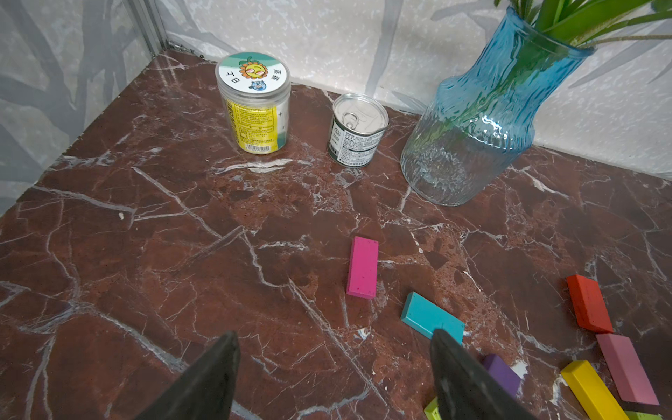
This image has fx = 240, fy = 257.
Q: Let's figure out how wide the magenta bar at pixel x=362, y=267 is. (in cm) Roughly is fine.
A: 3 centimetres
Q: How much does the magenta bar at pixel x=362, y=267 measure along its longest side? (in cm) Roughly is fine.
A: 6 centimetres
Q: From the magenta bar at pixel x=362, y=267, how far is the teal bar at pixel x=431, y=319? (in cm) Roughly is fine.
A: 8 centimetres
